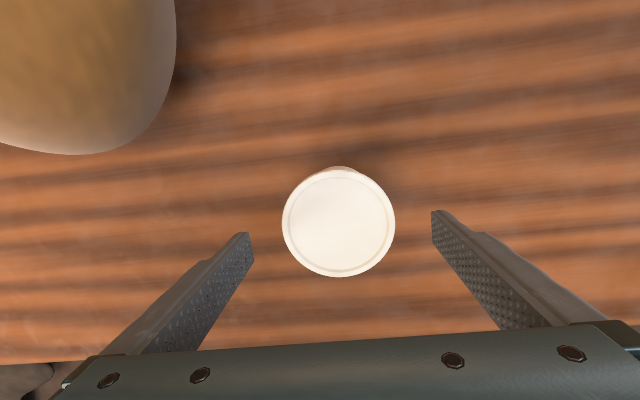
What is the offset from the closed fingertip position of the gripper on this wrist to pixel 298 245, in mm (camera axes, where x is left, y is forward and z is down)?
(32, 41, 12)

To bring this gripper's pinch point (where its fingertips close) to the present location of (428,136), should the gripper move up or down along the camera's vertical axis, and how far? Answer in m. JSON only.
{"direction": "up", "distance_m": 0.094}

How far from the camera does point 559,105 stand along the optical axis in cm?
28.7

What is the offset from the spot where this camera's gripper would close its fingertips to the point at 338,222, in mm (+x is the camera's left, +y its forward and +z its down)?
(-2, 33, -8)

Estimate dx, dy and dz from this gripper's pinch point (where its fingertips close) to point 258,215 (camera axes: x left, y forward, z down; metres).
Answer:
(0.086, 0.135, -0.008)

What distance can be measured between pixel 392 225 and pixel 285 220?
0.09 metres

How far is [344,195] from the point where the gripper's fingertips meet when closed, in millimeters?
41

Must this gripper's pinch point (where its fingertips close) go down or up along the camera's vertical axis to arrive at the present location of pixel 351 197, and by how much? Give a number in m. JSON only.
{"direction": "up", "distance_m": 0.029}

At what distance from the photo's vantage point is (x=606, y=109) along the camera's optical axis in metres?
0.28

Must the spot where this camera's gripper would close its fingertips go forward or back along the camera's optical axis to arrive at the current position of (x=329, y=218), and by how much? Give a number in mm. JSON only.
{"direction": "forward", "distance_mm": 32}

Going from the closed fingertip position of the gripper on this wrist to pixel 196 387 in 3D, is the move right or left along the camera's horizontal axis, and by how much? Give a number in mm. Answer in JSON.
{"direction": "left", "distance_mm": 42}

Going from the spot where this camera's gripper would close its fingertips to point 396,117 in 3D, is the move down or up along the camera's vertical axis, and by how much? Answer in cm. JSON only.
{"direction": "up", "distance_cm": 11.3}

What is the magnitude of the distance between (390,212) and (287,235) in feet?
0.29

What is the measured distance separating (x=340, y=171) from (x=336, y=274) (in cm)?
9.0

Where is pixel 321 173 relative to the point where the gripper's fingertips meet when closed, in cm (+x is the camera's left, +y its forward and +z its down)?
(1.2, 2.1, -4.8)

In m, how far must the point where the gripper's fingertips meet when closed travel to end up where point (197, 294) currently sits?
0.10

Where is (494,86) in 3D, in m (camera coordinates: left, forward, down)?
(-0.175, 0.287, -0.114)

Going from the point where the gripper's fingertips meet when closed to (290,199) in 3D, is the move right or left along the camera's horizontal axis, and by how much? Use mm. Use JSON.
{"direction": "left", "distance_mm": 38}

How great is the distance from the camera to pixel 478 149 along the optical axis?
30.4 cm

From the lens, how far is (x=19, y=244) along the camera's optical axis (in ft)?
1.23
